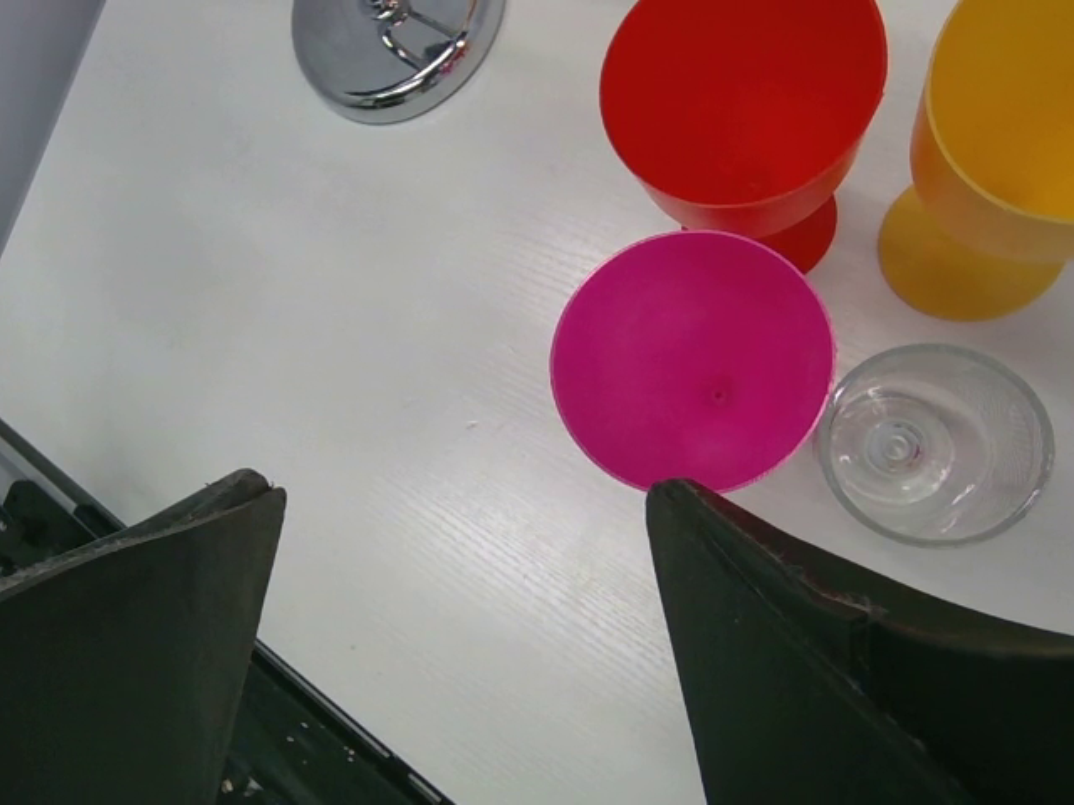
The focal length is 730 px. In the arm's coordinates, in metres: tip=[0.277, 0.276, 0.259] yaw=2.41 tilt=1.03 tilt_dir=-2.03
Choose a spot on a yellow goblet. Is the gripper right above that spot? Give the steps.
Yellow goblet: pixel (1051, 150)
Going straight down, the gripper lands at: (666, 475)
Gap right in the image ≈ 0.151 m
Gap up in the image ≈ 0.118 m
Image right, in the arm's axes = (cos(yaw), sin(yaw)) = (cos(2.41), sin(2.41)) = (-0.744, 0.668)
Image up, in the arm's axes = (-sin(yaw), cos(yaw)) = (-0.668, -0.744)
Move = gap right * image right + gap up * image up = 0.151 * (-0.744, 0.668) + 0.118 * (-0.668, -0.744) = (-0.191, 0.013) m
Target = tip + move = (0.277, 0.276) + (-0.191, 0.013) = (0.086, 0.289) m
Distance to move = sqrt((-0.191)^2 + 0.013^2) = 0.191 m
Lined up (within 0.02 m)? 0.191 >= 0.02, so no
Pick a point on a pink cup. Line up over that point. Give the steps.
Pink cup: pixel (695, 339)
Going straight down, the gripper lands at: (666, 475)
Gap right in the image ≈ 0.027 m
Gap up in the image ≈ 0.057 m
Image right, in the arm's axes = (cos(yaw), sin(yaw)) = (cos(2.41), sin(2.41)) = (-0.744, 0.668)
Image up, in the arm's axes = (-sin(yaw), cos(yaw)) = (-0.668, -0.744)
Move = gap right * image right + gap up * image up = 0.027 * (-0.744, 0.668) + 0.057 * (-0.668, -0.744) = (-0.058, -0.024) m
Target = tip + move = (0.277, 0.276) + (-0.058, -0.024) = (0.219, 0.252) m
Distance to move = sqrt((-0.058)^2 + (-0.024)^2) = 0.063 m
Lined up to begin with (within 0.02 m)? 0.063 >= 0.02, so no
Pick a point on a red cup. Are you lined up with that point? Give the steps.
Red cup: pixel (744, 79)
Going straight down, the gripper lands at: (666, 475)
Gap right in the image ≈ 0.050 m
Gap up in the image ≈ 0.147 m
Image right, in the arm's axes = (cos(yaw), sin(yaw)) = (cos(2.41), sin(2.41)) = (-0.744, 0.668)
Image up, in the arm's axes = (-sin(yaw), cos(yaw)) = (-0.668, -0.744)
Move = gap right * image right + gap up * image up = 0.050 * (-0.744, 0.668) + 0.147 * (-0.668, -0.744) = (-0.135, -0.076) m
Target = tip + move = (0.277, 0.276) + (-0.135, -0.076) = (0.142, 0.200) m
Distance to move = sqrt((-0.135)^2 + (-0.076)^2) = 0.155 m
Lined up (within 0.02 m)? 0.155 >= 0.02, so no
